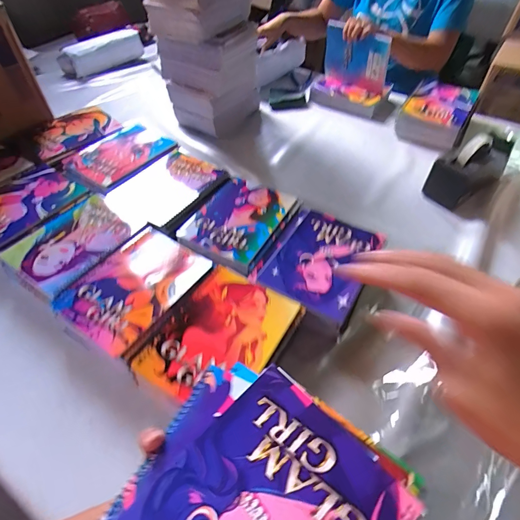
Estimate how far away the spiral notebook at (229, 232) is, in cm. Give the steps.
Edges: (267, 188), (213, 261)
Actual size ≈ 17.3 cm
Apparent size = sqrt((267 - 213)^2 + (261 - 188)^2) = 91 px
Focal length ≈ 350 px
Distance from the camera = focal length * actual size / apparent size = 350 * 17.3 / 91 = 66.5 cm
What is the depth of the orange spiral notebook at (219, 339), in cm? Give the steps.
Edges: (263, 287), (167, 395)
Actual size ≈ 20.4 cm
Apparent size = sqrt((263 - 167)^2 + (395 - 287)^2) = 144 px
Distance from the camera = focal length * actual size / apparent size = 350 * 20.4 / 144 = 49.6 cm
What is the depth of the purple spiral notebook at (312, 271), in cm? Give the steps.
Edges: (378, 234), (323, 321)
Actual size ≈ 17.4 cm
Apparent size = sqrt((378 - 323)^2 + (321 - 234)^2) = 103 px
Distance from the camera = focal length * actual size / apparent size = 350 * 17.4 / 103 = 59.1 cm
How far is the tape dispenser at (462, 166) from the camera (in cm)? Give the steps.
Edges: (427, 198), (513, 138)
Actual size ≈ 22.4 cm
Apparent size = sqrt((513 - 427)^2 + (198 - 138)^2) = 105 px
Distance from the camera = focal length * actual size / apparent size = 350 * 22.4 / 105 = 74.7 cm
